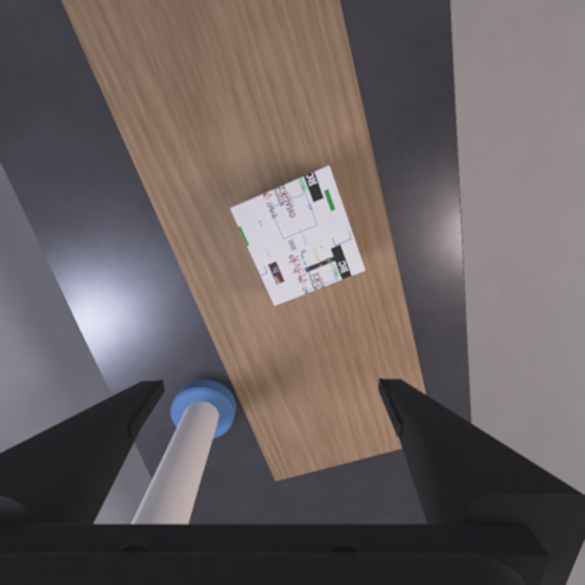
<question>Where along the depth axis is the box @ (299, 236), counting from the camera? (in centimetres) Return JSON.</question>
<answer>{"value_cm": 33.0}</answer>
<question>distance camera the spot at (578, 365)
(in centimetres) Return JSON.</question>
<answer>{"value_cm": 141.5}</answer>
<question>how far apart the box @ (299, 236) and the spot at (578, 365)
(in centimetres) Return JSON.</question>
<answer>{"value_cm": 174.3}</answer>
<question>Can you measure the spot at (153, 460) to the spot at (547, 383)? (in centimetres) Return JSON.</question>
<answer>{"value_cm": 171.8}</answer>
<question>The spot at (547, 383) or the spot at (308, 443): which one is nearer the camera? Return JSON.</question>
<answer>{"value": "spot at (308, 443)"}</answer>
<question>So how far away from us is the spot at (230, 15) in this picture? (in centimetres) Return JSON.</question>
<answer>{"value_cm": 31.2}</answer>
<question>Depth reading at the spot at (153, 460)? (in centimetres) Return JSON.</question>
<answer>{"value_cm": 48.9}</answer>
